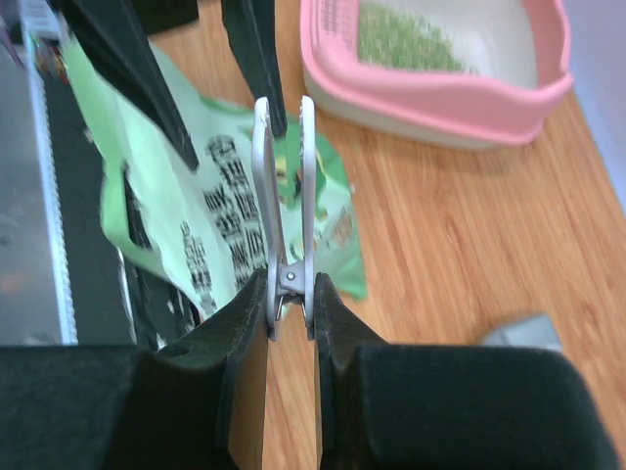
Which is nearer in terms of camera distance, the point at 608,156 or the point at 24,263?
the point at 24,263

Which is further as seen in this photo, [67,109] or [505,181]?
[505,181]

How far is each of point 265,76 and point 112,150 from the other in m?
0.19

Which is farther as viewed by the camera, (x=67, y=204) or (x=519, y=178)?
(x=519, y=178)

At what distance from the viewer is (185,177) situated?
293mm

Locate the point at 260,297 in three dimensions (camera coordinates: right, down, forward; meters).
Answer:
(-0.015, 0.019, 0.114)

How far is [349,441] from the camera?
49 millimetres

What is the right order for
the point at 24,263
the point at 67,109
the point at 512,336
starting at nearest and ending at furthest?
the point at 24,263 < the point at 67,109 < the point at 512,336

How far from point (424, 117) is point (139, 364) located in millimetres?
490

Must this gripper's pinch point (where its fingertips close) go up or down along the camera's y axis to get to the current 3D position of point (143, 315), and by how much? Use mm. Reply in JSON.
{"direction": "down", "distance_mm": 71}

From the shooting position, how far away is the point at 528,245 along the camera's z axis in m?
0.57

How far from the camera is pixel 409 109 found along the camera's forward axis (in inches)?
18.28

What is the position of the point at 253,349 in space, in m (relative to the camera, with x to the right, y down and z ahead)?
(-0.011, 0.023, 0.076)

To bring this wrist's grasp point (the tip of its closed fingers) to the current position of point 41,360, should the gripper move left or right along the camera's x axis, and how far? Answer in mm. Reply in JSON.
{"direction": "left", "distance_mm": 17}

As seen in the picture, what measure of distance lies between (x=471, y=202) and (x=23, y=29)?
24.61 inches

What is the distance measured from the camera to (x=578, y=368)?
544mm

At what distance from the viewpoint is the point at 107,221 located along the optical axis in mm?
306

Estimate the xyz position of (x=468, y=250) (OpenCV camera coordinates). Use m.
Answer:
(0.226, 0.025, 0.543)

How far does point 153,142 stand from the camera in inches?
11.13

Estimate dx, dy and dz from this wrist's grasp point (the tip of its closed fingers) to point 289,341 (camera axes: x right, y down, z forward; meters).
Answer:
(-0.018, 0.108, 0.297)

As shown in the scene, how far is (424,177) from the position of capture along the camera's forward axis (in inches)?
21.75

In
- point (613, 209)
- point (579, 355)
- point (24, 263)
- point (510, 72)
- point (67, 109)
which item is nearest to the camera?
point (24, 263)

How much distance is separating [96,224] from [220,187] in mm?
193

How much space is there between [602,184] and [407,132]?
0.39m

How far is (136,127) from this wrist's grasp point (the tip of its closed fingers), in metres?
0.21

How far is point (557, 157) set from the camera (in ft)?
2.07
